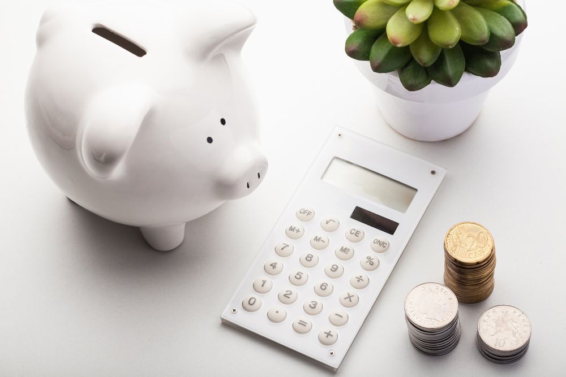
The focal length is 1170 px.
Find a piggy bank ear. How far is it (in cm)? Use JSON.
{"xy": [112, 126], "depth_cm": 46.8}
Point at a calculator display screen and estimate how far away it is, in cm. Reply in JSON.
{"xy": [369, 184], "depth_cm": 57.4}
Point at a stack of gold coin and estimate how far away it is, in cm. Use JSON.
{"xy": [470, 261], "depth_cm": 50.9}
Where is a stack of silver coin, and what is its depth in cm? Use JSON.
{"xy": [432, 319], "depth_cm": 50.7}
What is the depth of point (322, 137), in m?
0.596
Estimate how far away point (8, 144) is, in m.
0.605
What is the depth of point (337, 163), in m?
0.582
